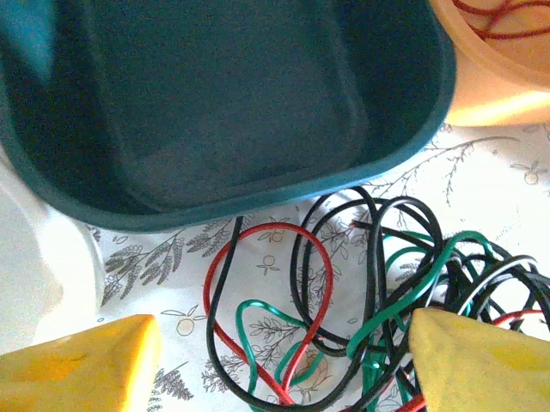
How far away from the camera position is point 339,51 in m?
0.189

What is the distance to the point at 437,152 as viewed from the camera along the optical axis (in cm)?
19.0

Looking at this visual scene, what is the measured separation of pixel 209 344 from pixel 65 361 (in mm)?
92

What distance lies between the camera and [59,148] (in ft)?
0.431

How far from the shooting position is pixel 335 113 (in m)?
0.185

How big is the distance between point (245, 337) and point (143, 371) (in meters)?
0.085

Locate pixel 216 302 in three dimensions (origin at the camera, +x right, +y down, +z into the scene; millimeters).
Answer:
(-30, 47, 164)

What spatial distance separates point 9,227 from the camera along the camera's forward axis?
0.103 meters

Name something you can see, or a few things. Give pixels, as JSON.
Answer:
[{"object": "cables", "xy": [275, 226]}]

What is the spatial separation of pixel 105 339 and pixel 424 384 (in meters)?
0.078

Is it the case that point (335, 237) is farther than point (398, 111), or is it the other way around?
point (335, 237)

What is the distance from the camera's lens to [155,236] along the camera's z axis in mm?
170

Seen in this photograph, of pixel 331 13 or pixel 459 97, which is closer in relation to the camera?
pixel 459 97

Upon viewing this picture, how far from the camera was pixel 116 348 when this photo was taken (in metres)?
0.072

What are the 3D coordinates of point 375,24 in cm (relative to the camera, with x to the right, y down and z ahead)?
(4.8, -8.8, 16.1)

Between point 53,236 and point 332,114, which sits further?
point 332,114

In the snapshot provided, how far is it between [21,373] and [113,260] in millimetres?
107

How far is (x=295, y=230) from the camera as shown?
0.561 ft
